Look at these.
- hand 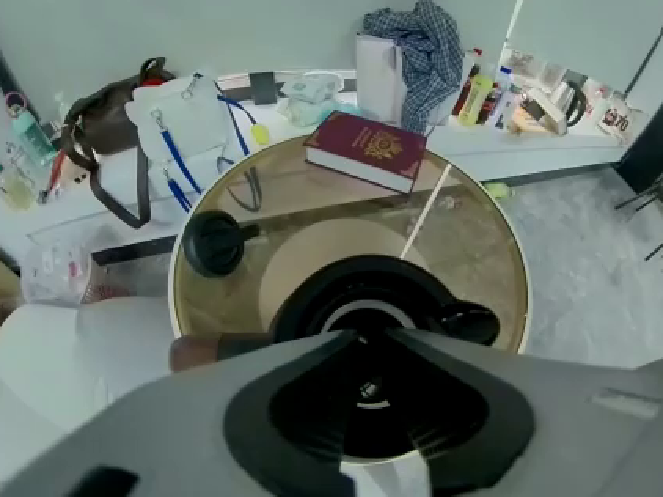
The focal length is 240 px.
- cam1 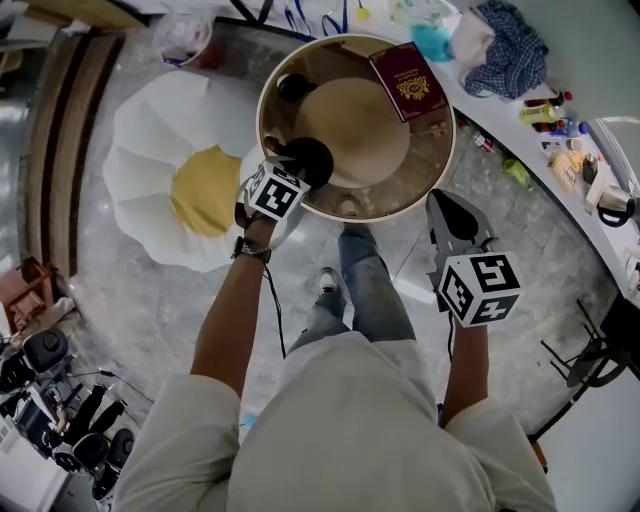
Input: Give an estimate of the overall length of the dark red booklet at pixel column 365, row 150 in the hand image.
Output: 22.2 cm.
